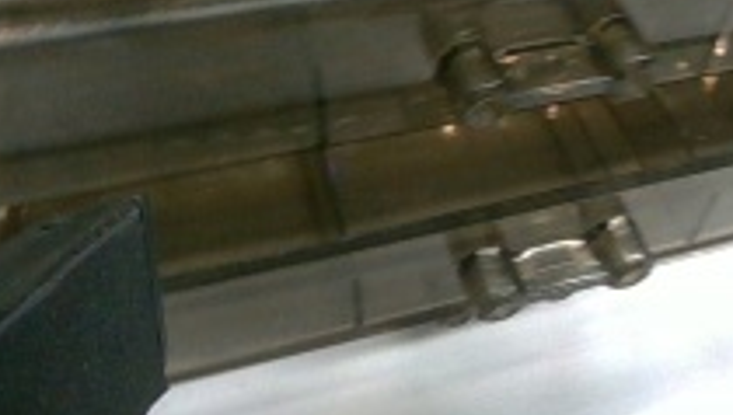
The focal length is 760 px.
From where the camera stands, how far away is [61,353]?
2.93 inches

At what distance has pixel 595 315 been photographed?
18.8 centimetres

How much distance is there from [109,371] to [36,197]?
0.156ft

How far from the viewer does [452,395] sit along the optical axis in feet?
0.583

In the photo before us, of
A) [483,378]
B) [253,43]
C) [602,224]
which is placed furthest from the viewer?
[483,378]

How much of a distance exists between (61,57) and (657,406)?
14.5 centimetres

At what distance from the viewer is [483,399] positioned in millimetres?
177

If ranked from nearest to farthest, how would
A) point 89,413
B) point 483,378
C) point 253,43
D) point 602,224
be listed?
point 89,413 → point 253,43 → point 602,224 → point 483,378

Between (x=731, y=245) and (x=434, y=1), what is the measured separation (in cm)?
13.1

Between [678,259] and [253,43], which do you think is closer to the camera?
[253,43]

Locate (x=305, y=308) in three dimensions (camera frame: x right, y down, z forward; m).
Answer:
(-0.012, 0.021, 0.162)

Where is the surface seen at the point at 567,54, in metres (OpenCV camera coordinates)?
(0.033, -0.025, 0.119)

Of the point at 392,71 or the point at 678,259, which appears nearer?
the point at 392,71

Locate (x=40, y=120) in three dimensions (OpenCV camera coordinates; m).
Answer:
(-0.045, -0.012, 0.112)

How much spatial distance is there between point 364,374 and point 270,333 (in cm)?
2.8

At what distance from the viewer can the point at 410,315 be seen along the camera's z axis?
0.177m

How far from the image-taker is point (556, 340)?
0.184m

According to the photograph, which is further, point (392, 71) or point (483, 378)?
point (483, 378)

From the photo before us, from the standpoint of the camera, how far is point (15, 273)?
0.244ft

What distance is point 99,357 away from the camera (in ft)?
0.263

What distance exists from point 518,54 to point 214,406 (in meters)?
0.110

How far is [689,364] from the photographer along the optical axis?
0.179m

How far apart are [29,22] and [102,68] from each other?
10mm
